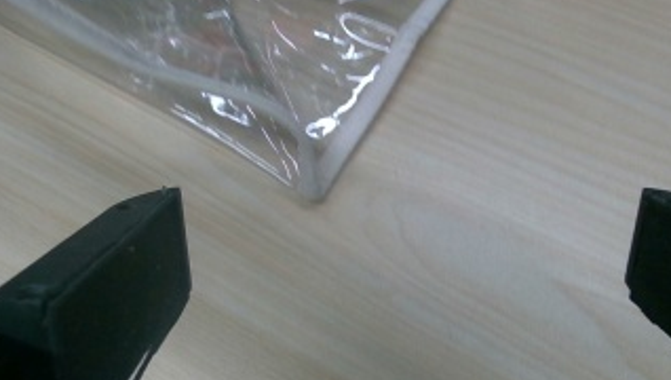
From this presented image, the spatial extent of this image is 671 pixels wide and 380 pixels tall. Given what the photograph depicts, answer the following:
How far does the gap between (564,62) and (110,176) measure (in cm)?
22.4

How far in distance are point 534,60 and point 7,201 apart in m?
0.252

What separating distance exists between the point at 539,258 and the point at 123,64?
0.705 feet

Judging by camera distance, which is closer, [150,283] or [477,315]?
[150,283]

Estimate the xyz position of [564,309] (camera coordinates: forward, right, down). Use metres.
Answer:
(0.173, 0.089, 0.046)

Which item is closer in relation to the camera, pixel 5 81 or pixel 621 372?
pixel 621 372

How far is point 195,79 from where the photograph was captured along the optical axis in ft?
0.746

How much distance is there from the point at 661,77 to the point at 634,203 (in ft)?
0.260

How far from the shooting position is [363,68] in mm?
226

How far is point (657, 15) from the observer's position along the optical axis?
0.783 ft

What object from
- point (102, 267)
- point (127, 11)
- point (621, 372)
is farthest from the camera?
point (127, 11)

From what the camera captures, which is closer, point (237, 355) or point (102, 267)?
point (102, 267)

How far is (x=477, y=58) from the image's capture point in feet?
0.749

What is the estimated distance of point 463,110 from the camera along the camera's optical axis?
21.4cm

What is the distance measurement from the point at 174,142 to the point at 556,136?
0.577 ft

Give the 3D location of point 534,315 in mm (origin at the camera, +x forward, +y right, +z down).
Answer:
(172, 76, 48)

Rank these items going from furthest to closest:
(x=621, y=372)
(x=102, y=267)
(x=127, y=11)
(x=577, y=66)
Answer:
(x=127, y=11), (x=577, y=66), (x=621, y=372), (x=102, y=267)

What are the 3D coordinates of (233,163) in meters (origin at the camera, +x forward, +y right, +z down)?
(0.206, -0.045, -0.012)

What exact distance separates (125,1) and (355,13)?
0.126 metres

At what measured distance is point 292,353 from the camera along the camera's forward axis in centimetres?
17.1

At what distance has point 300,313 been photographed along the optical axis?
177 mm

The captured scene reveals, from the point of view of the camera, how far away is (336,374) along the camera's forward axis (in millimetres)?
167

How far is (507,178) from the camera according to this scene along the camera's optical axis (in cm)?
19.8
